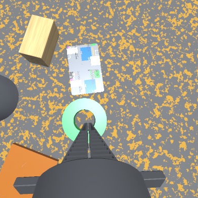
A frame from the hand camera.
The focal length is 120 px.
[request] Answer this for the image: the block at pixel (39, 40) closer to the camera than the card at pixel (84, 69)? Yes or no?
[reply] yes
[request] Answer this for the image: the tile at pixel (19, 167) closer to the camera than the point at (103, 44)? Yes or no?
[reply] yes
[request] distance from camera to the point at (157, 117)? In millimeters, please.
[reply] 196 mm
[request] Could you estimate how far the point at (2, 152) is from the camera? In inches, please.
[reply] 6.5 in
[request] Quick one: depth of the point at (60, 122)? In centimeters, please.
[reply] 18.0 cm
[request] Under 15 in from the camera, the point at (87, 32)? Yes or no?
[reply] yes
